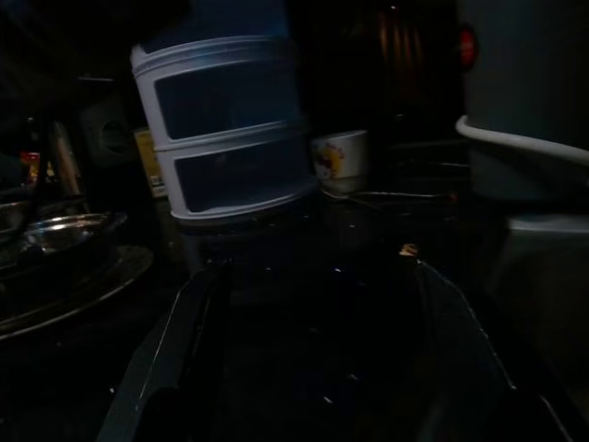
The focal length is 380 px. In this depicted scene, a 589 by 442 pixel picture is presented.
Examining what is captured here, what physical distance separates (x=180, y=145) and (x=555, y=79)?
1.364ft

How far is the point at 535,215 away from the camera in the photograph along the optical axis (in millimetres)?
385

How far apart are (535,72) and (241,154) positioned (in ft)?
1.096

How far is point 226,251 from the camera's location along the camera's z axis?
0.409m

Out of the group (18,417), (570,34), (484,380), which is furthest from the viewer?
(570,34)

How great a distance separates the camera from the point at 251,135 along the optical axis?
1.592 ft

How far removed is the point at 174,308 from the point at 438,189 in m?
0.459

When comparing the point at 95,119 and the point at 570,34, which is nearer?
the point at 570,34

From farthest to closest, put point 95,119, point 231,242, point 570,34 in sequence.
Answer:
point 95,119, point 231,242, point 570,34

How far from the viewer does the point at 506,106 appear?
14.40 inches

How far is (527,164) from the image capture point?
370mm

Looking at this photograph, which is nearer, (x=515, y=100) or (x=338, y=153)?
(x=515, y=100)

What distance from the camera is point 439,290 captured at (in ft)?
0.313

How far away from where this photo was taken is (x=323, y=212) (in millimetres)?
485

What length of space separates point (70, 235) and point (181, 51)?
0.825 ft

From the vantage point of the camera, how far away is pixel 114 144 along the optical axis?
74.3 cm

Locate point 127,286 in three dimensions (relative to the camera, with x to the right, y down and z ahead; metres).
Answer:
(-0.152, 0.058, 0.345)

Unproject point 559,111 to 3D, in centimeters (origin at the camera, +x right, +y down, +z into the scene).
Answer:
(24.2, -10.0, 34.7)

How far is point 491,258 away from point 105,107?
71.7cm

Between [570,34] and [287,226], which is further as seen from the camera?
[287,226]

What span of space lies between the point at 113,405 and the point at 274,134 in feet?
1.502

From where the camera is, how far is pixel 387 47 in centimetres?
55.5

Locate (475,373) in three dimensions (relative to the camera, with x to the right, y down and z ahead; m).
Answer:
(0.036, 0.030, 0.076)
